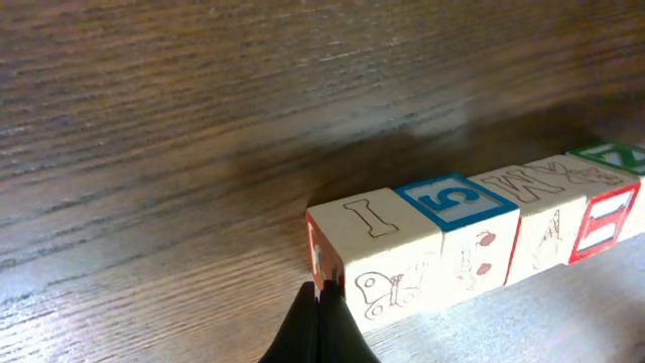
**Going by depth from the camera, is the surface at column 472, row 328 the nearer one relative to the surface at column 53, row 33? Answer in JSON.**
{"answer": false}

**How far would I have to move to get from the surface at column 66, row 81 to the surface at column 184, row 136 in a straight line? Answer in mm. Answer in JSON.**
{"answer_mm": 27}

**Is the surface at column 293, row 256 nearer than 50 millimetres to the camera or not? Answer in JSON.**
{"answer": false}

**what is distance between the surface at column 52, row 339 and the surface at column 293, row 256
Answer in mm. Answer in JSON.**
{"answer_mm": 73}

